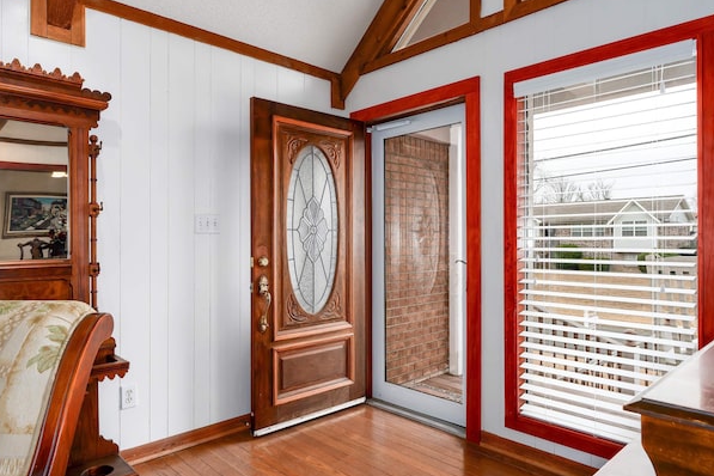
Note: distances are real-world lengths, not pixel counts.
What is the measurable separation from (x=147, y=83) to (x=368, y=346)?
228cm

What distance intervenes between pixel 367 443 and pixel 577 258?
1.56 m

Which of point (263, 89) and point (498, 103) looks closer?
point (498, 103)

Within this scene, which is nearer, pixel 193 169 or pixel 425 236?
pixel 193 169

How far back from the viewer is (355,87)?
11.8ft

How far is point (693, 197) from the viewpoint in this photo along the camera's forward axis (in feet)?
6.75

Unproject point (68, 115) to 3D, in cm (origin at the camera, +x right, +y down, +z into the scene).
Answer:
(-134, -57, 220)

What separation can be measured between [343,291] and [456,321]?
0.79 m

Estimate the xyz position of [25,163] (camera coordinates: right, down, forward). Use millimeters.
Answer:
(-1491, -336, 2132)

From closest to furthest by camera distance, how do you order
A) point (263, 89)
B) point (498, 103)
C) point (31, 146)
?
point (31, 146) → point (498, 103) → point (263, 89)

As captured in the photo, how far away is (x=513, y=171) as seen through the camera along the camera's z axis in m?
2.60

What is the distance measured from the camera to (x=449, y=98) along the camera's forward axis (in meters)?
2.95

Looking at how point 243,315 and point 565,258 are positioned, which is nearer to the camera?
point 565,258

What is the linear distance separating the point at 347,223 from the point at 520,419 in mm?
1646

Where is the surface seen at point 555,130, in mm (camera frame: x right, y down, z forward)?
(1035, -558, 2490)

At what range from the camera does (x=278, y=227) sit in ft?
9.67

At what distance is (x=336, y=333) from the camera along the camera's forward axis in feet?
10.7

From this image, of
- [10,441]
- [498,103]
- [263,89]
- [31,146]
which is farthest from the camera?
[263,89]

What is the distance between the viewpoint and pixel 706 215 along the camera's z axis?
2.00m

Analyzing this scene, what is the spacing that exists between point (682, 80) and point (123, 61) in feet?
8.99

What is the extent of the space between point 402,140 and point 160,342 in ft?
6.84

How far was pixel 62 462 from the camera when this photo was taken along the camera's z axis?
105 cm

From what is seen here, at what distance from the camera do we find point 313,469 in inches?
96.5
